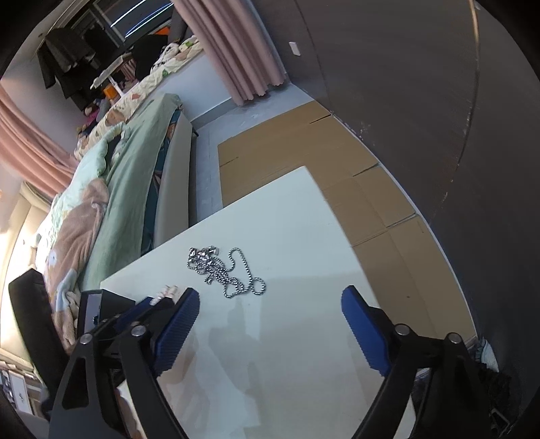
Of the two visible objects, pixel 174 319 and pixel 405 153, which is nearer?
pixel 174 319

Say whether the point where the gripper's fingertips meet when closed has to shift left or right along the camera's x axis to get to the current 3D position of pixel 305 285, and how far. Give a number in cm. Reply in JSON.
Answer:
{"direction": "right", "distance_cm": 2.9}

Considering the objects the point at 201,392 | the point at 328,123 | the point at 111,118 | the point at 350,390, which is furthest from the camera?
the point at 111,118

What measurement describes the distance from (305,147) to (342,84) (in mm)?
350

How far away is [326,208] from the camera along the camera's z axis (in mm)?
198

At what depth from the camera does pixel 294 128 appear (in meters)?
1.012

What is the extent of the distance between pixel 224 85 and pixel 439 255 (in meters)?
1.539

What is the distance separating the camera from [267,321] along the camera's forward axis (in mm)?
172

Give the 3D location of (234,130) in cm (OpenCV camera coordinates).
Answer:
(-23.6, -67.4, 125.3)

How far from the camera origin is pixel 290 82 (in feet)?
4.386

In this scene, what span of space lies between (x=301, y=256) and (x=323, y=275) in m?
0.028

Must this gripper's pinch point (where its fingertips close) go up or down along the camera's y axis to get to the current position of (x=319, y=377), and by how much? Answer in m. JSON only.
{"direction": "down", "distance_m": 0.079}

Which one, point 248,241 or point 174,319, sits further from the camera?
point 248,241

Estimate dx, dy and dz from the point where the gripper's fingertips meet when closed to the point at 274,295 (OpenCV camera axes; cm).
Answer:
(0.3, 2.1, 5.2)

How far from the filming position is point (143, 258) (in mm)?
285

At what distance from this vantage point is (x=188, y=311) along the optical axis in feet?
0.314

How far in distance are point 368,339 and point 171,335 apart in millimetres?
86

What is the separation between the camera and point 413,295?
18.77 inches

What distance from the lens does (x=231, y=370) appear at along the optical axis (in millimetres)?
161

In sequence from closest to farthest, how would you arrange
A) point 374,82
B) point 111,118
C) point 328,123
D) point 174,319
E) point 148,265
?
point 174,319, point 148,265, point 374,82, point 328,123, point 111,118

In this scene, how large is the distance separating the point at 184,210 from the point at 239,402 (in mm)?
799

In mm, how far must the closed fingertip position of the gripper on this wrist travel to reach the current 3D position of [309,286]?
55

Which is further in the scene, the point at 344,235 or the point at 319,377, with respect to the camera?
the point at 344,235

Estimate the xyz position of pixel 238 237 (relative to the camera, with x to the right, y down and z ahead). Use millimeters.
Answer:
(-35, 7, 227)

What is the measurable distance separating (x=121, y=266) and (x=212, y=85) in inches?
57.38

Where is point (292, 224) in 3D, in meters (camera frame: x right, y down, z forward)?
(0.022, -0.007, 0.206)

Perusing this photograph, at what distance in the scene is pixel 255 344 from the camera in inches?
6.53
